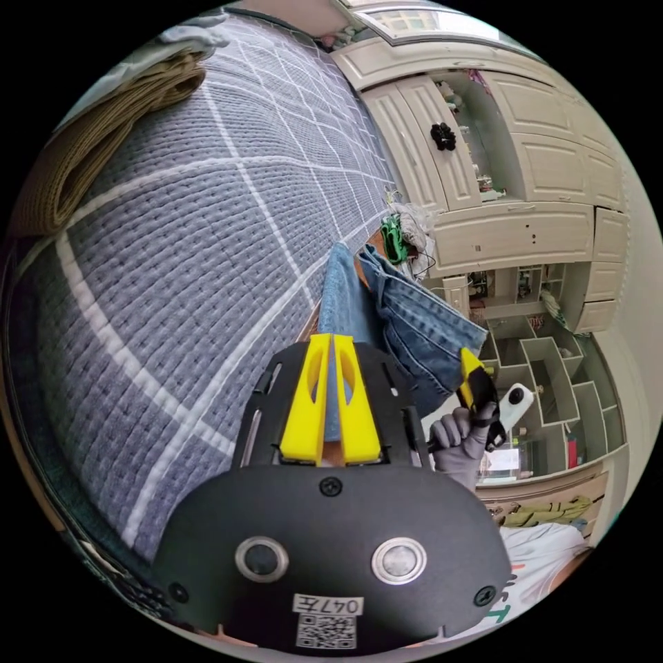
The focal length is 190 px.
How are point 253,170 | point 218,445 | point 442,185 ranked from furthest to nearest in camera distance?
1. point 442,185
2. point 253,170
3. point 218,445

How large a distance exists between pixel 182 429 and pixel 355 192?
115.2cm

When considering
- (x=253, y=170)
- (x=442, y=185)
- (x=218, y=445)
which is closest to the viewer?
(x=218, y=445)

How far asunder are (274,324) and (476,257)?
298.1 cm

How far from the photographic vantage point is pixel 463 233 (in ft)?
6.66

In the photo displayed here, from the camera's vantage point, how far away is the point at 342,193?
73.9cm

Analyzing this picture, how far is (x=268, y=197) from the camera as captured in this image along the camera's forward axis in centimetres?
36.4

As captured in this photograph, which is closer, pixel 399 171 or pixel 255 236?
pixel 255 236

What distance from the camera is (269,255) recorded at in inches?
14.02

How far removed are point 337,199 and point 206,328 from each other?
749 millimetres

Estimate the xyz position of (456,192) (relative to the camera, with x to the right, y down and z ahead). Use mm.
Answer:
(1524, -1804, 1714)

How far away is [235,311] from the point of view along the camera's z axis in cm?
28.9

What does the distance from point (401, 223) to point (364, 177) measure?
0.62 m

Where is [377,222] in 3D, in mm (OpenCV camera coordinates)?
(285, -758, 1127)

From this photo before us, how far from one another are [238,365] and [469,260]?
10.060 ft

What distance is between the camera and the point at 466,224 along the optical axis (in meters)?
1.93

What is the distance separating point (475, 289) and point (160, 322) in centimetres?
440.6

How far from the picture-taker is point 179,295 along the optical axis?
21.2 centimetres

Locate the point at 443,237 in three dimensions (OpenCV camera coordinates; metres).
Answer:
(1.473, -1.351, 2.188)

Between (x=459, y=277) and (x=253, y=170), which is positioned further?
(x=459, y=277)

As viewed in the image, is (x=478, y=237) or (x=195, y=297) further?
(x=478, y=237)

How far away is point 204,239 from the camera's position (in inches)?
9.56

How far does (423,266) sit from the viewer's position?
2.08 meters
